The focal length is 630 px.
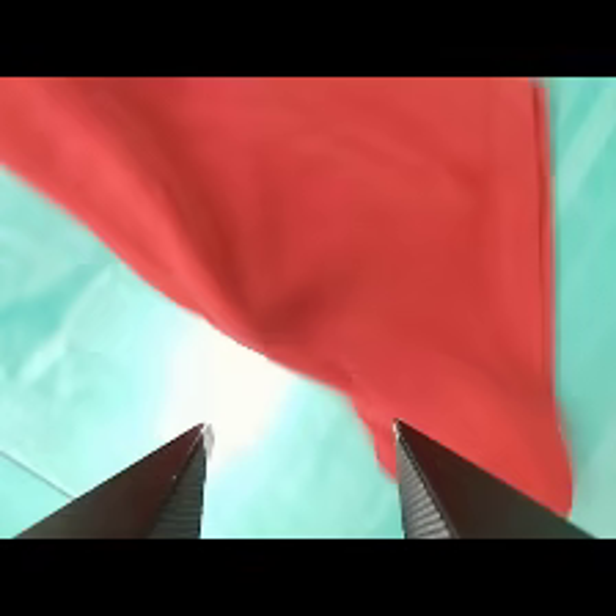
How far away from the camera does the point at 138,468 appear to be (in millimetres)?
136

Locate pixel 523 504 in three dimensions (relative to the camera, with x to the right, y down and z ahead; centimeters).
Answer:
(4.7, 3.0, 11.5)

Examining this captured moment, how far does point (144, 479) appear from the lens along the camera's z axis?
0.426 ft

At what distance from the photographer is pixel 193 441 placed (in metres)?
0.15

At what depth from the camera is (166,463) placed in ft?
0.46

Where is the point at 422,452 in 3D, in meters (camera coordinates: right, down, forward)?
(0.035, 0.025, 0.142)

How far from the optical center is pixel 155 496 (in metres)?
0.12

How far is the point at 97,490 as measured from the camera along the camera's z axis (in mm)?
126

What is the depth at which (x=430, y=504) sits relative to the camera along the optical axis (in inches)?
5.19

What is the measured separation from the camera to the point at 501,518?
0.358 ft

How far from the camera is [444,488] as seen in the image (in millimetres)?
126
